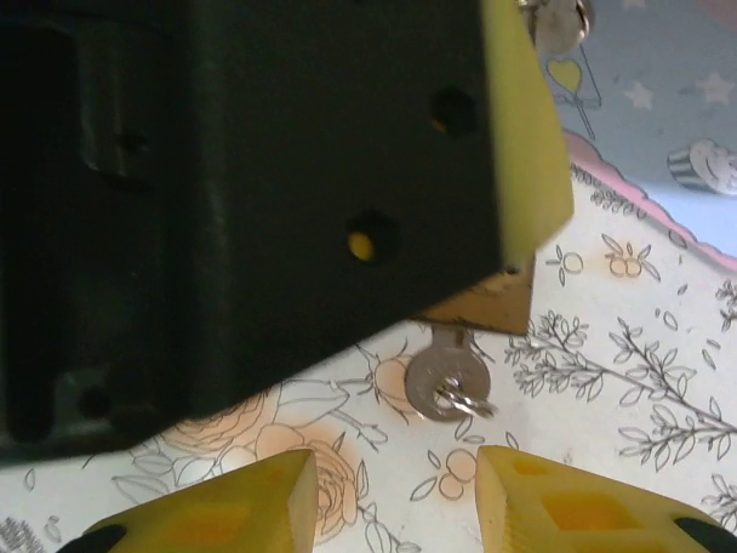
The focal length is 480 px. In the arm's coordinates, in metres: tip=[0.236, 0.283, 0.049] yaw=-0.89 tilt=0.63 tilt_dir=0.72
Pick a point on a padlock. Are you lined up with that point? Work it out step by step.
Padlock: pixel (491, 303)
Where the gripper would land if lowered straight down: (400, 447)
Gap right in the image ≈ 0.018 m
Gap up in the image ≈ 0.030 m
Image right, in the arm's axes = (cos(yaw), sin(yaw)) = (cos(-0.89), sin(-0.89)) = (0.629, -0.777)
Image up, in the arm's axes = (-sin(yaw), cos(yaw)) = (0.777, 0.629)
Move = gap right × image right + gap up × image up = 0.018 × (0.629, -0.777) + 0.030 × (0.777, 0.629) = (0.035, 0.005) m
Goal = tip + move = (0.236, 0.283) + (0.035, 0.005) = (0.271, 0.288) m
Length of the move = √(0.035² + 0.005²) = 0.035 m
Lined up (within 0.02 m)? 0.035 ≥ 0.02, so no
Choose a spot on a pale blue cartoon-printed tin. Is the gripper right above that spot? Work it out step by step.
Pale blue cartoon-printed tin: pixel (679, 97)
Where the gripper would land if lowered straight down: (400, 447)
Gap right in the image ≈ 0.086 m
Gap up in the image ≈ 0.099 m
Image right, in the arm's axes = (cos(yaw), sin(yaw)) = (cos(-0.89), sin(-0.89)) = (0.629, -0.777)
Image up, in the arm's axes = (-sin(yaw), cos(yaw)) = (0.777, 0.629)
Move = gap right × image right + gap up × image up = 0.086 × (0.629, -0.777) + 0.099 × (0.777, 0.629) = (0.131, -0.005) m
Goal = tip + move = (0.236, 0.283) + (0.131, -0.005) = (0.367, 0.278) m
Length of the move = √(0.131² + (-0.005)²) = 0.131 m
Lined up (within 0.02 m)? 0.131 ≥ 0.02, so no
